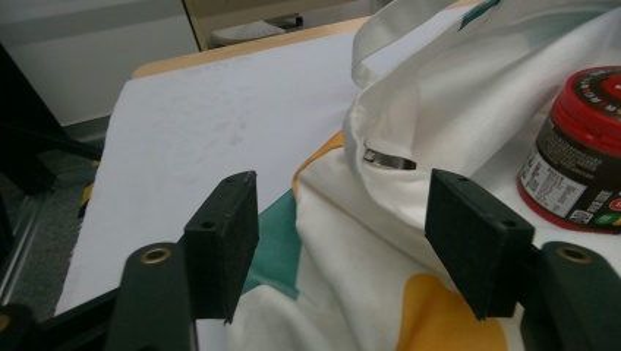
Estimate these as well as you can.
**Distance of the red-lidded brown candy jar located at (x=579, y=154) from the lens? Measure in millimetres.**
157 mm

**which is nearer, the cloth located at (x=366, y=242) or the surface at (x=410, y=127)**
the cloth located at (x=366, y=242)

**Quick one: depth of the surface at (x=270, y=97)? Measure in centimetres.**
32.8 cm

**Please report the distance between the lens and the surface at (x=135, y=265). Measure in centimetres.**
6.2 cm

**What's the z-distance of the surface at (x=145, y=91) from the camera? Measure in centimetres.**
36.6 cm

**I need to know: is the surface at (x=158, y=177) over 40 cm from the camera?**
no

